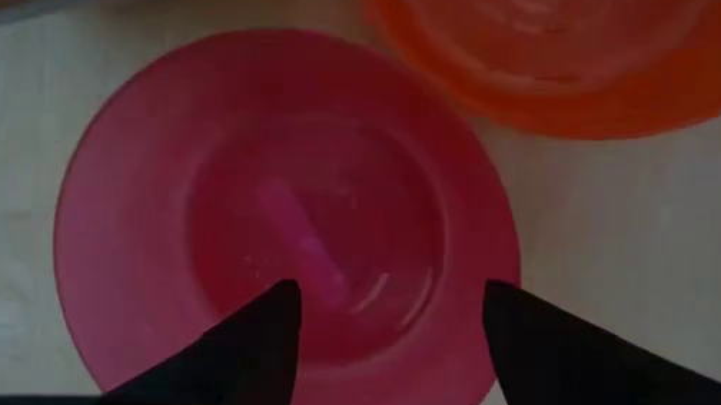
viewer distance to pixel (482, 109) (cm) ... 13.3
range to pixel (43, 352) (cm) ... 16.9
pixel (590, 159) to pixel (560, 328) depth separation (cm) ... 6.0
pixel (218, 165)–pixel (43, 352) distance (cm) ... 10.4
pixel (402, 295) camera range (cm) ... 14.5
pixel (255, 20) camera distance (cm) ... 14.4
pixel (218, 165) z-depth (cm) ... 14.6
